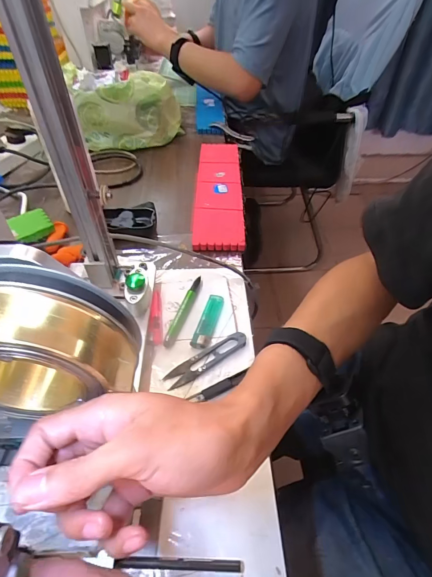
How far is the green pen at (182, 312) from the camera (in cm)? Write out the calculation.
Opposite edges: (200, 276), (165, 347)
Physical size across the view ≈ 10.1 cm
Size in pixels = √((200 − 165)² + (347 − 276)²) = 79 px
Focal length ≈ 330 px
Depth = focal length × physical size / size in pixels = 330 × 10.1 / 79 = 42.2 cm
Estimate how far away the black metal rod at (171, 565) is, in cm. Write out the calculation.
Opposite edges: (114, 562), (244, 566)
Physical size across the view ≈ 9.8 cm
Size in pixels = √((244 − 114)² + (566 − 562)²) = 130 px
Depth = focal length × physical size / size in pixels = 330 × 9.8 / 130 = 24.9 cm
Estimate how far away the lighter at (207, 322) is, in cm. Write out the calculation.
Opposite edges: (219, 295), (197, 349)
Physical size across the view ≈ 7.1 cm
Size in pixels = √((219 − 197)² + (349 − 295)²) = 58 px
Depth = focal length × physical size / size in pixels = 330 × 7.1 / 58 = 40.4 cm
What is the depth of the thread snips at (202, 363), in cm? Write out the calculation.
Opposite edges: (169, 388), (246, 339)
Physical size across the view ≈ 10.3 cm
Size in pixels = √((246 − 169)² + (388 − 339)²) = 91 px
Depth = focal length × physical size / size in pixels = 330 × 10.3 / 91 = 37.4 cm
